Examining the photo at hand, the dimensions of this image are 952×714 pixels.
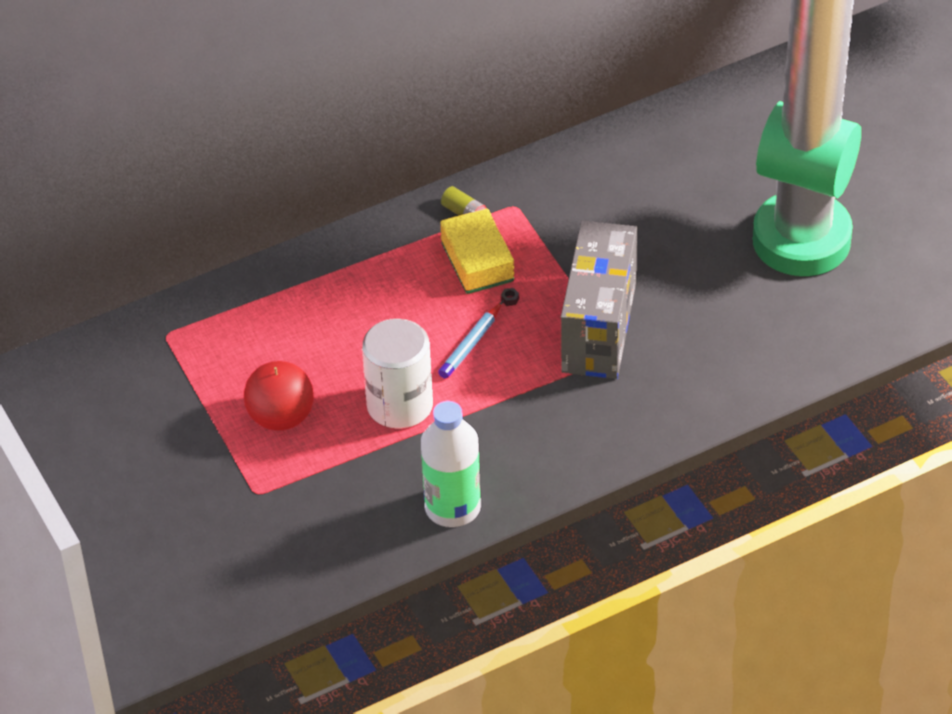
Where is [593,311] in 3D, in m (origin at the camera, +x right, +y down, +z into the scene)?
(0.132, -0.051, 3.321)

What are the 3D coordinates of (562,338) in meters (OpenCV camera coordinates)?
(0.098, -0.020, 3.345)

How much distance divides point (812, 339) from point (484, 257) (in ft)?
1.285

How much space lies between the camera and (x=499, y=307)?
3.449 m

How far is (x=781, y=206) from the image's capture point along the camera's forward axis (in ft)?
11.316

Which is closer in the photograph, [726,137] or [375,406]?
[375,406]

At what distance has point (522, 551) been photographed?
4398 mm

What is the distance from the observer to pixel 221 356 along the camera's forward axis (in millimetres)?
3421

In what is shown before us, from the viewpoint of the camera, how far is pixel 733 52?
13.371ft

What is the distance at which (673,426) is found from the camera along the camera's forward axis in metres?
3.334

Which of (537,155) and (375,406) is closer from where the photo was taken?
(375,406)

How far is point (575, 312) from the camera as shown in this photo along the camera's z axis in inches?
130.73

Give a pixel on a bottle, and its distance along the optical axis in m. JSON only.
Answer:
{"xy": [450, 468], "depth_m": 3.171}

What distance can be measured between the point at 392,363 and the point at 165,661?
1.356ft

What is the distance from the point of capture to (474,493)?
3224 mm

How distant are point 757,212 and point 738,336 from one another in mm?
174

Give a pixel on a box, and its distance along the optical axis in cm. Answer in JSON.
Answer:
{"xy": [599, 299], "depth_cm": 333.3}

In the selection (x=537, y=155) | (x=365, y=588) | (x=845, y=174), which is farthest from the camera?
(x=537, y=155)

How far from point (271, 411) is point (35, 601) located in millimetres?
345
